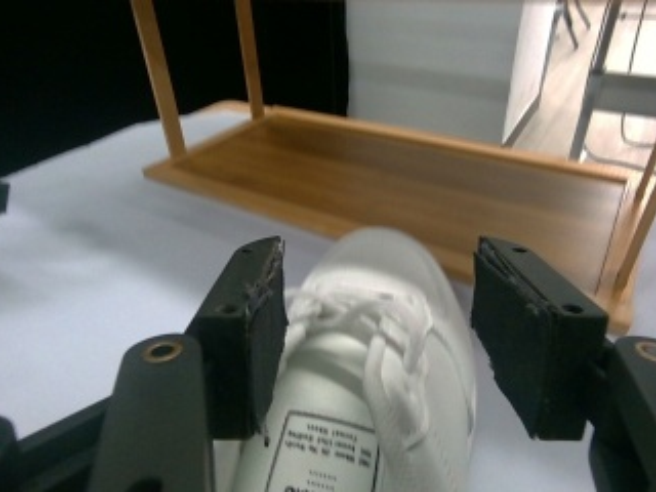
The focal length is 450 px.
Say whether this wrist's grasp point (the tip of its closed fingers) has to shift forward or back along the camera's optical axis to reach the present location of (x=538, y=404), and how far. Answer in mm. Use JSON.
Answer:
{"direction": "back", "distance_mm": 39}

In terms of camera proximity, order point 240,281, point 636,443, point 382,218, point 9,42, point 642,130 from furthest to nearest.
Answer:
point 642,130, point 9,42, point 382,218, point 240,281, point 636,443

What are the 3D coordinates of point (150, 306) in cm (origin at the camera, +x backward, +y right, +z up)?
(-32.3, -12.7, -4.3)

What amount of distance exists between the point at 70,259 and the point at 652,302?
0.443 m

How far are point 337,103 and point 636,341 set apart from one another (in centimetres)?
210.6

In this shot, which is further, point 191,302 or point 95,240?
point 95,240

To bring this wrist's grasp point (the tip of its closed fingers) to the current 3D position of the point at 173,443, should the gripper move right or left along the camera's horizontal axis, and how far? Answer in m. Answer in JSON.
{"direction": "left", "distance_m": 0.029}

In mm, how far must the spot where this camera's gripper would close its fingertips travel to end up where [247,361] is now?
49

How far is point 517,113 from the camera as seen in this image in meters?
1.965

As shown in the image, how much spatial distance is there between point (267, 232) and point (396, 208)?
117 mm

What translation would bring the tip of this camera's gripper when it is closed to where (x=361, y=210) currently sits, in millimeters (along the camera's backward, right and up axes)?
(-291, 19, 39)

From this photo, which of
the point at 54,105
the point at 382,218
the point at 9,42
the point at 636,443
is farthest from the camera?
the point at 54,105

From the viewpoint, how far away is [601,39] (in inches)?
59.08

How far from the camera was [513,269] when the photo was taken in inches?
3.32

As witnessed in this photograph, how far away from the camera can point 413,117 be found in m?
1.995

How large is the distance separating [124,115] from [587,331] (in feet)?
5.051

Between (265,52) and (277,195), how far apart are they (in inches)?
54.70

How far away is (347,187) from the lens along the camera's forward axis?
1.436 ft

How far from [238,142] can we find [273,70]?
4.204 ft

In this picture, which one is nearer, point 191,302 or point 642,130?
point 191,302

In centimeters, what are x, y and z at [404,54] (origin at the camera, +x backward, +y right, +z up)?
(-187.1, 32.7, 81.1)

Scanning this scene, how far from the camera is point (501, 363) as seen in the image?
8.6 cm

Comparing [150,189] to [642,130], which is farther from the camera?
[642,130]

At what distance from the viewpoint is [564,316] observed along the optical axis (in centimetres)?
6.7

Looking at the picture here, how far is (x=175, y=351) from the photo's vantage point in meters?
0.066

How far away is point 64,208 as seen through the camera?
0.451 metres

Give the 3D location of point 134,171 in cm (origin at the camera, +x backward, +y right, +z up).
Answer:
(-50.9, -21.8, 8.5)
